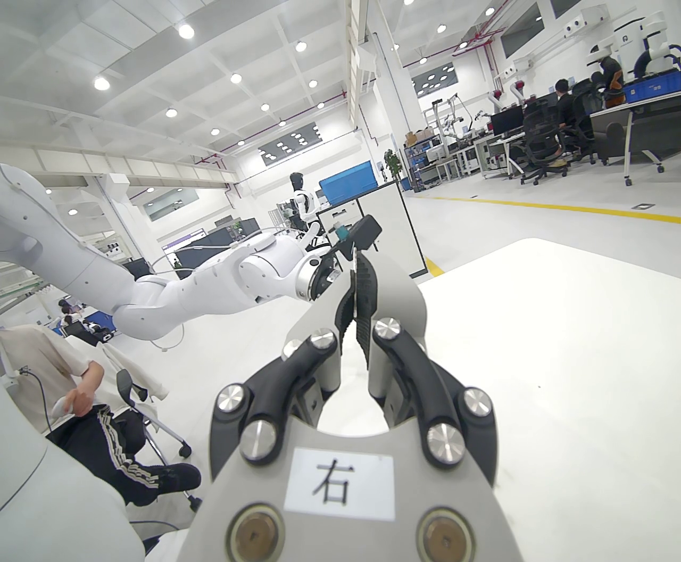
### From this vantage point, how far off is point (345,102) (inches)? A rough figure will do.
243 inches

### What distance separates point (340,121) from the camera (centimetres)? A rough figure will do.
622 centimetres

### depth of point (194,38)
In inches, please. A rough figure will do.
125 inches

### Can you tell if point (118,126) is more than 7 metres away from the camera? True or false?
false

